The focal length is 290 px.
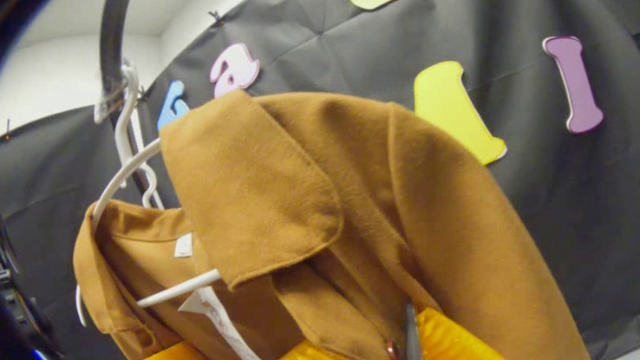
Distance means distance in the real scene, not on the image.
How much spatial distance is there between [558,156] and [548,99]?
175 millimetres

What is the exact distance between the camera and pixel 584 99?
1.465ft

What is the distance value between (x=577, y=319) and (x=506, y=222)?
99.3cm

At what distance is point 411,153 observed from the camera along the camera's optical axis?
4.76 inches

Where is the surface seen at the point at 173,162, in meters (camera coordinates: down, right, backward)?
(-0.011, -0.075, -0.128)

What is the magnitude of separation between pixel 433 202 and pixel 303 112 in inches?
3.06

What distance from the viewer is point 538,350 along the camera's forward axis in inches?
3.33

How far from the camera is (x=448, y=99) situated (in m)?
0.608

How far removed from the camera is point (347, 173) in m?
0.123

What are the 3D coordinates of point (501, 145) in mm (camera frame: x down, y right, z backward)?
(-105, 437, -571)

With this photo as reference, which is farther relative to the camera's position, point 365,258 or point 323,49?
point 323,49

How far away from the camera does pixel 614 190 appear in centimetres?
44.7

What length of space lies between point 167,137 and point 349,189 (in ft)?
0.344

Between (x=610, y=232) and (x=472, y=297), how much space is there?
2.750 ft

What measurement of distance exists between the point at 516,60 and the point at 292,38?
2.118 feet

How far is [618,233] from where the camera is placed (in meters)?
0.444

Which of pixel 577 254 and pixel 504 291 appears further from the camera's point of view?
pixel 577 254

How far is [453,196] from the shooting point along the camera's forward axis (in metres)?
0.119

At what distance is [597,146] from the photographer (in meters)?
0.458

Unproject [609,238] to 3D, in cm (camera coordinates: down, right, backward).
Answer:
(19.0, 83.0, -46.3)
